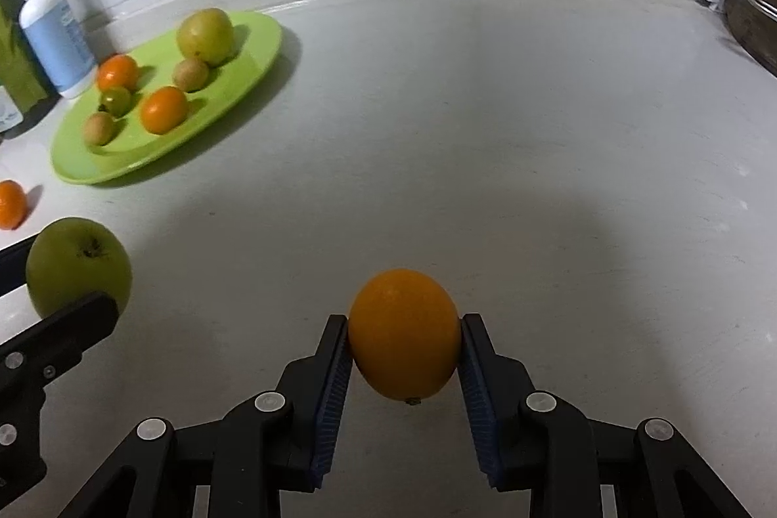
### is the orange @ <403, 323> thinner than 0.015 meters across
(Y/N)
N

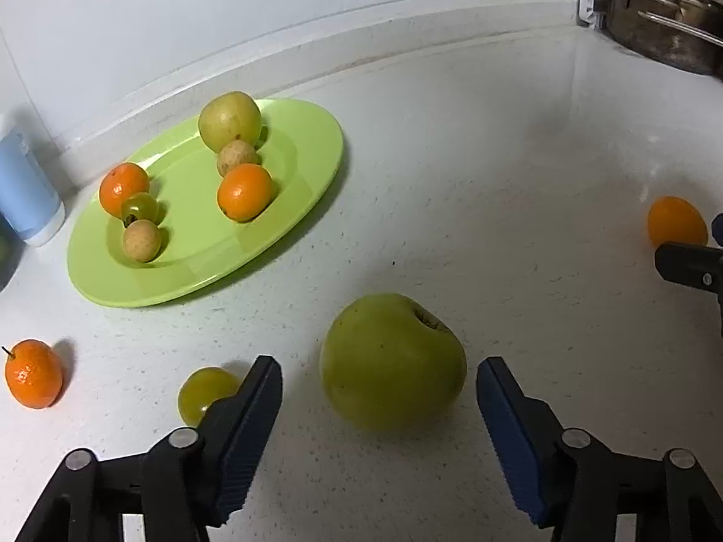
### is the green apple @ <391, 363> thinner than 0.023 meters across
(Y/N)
N

